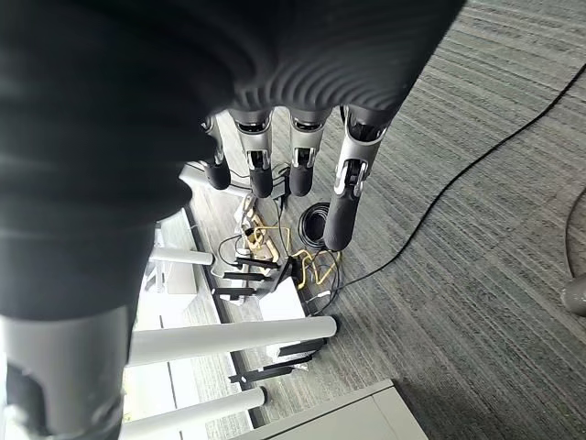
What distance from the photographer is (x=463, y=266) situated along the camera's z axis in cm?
60.3

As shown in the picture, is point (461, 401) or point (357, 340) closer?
point (461, 401)

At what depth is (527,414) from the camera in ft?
1.614

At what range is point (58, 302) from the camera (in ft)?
0.163

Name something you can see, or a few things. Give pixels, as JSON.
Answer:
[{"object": "dark floor", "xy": [476, 238]}]

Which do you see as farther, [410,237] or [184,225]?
[184,225]

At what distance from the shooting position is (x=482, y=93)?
62.7 centimetres

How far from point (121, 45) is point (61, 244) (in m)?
0.032

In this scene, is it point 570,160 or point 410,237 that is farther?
point 410,237

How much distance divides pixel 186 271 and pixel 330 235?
1.363 meters

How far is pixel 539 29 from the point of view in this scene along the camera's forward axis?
0.564 meters

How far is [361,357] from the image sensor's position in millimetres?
744

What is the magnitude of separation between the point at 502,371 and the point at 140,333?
2.128 feet

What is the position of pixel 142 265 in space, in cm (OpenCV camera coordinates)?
(-2.9, 0.6, 6.1)

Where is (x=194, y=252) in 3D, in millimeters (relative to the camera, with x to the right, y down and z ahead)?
(-394, 81, 1331)

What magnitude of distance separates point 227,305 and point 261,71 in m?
1.207

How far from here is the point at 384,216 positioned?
75.6 cm

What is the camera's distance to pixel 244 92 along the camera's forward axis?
0.066 meters
